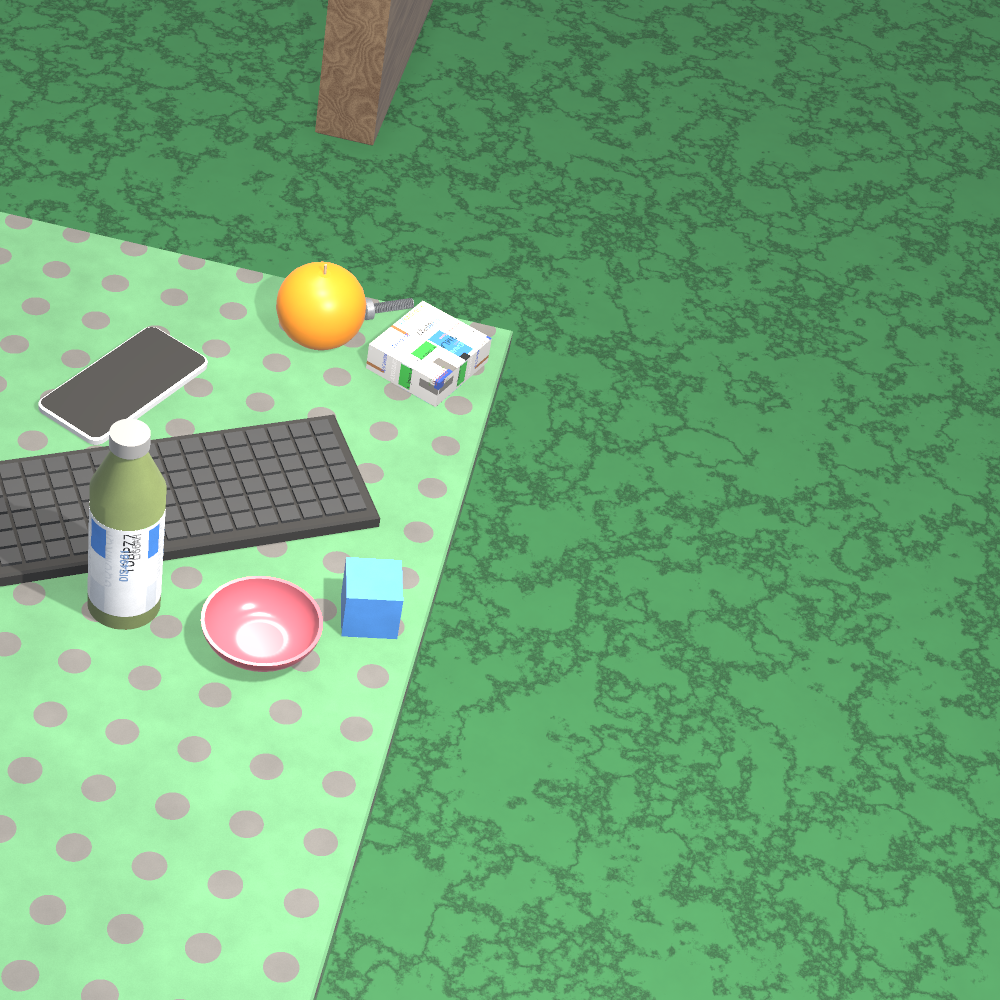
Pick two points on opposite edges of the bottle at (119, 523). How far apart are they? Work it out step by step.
Physical size ~ 5.6 cm
Edges: (89, 523), (164, 525)
Apparent size = sqrt((164 - 89)**2 + (525 - 523)**2) = 75 px
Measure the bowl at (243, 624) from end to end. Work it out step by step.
Physical size ~ 9.4 cm
Edges: (201, 624), (322, 624)
Apparent size = 322 - 201 = 121 px
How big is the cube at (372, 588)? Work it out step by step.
Physical size ~ 6.2 cm
Edges: (370, 637), (374, 559)
Apparent size = sqrt((374 - 370)**2 + (637 - 559)**2) = 78 px
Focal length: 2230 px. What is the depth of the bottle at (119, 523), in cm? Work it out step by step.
Distance from the camera = focal length * physical size / apparent size = 2230 * 5.6 / 75 = 166.5 cm
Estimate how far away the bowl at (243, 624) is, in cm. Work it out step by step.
Distance from the camera = focal length * physical size / apparent size = 2230 * 9.4 / 121 = 173.2 cm
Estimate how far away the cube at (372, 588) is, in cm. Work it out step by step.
Distance from the camera = focal length * physical size / apparent size = 2230 * 6.2 / 78 = 177.3 cm
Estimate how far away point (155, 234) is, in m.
3.322
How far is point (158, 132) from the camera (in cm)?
350.6
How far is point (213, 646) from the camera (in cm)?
170.4
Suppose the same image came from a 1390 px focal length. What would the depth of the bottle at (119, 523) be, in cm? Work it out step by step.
Distance from the camera = focal length * physical size / apparent size = 1390 * 5.6 / 75 = 103.8 cm
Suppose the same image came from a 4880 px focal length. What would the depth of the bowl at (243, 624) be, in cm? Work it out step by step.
Distance from the camera = focal length * physical size / apparent size = 4880 * 9.4 / 121 = 379.1 cm
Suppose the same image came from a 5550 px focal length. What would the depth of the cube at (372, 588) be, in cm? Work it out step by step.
Distance from the camera = focal length * physical size / apparent size = 5550 * 6.2 / 78 = 441.2 cm
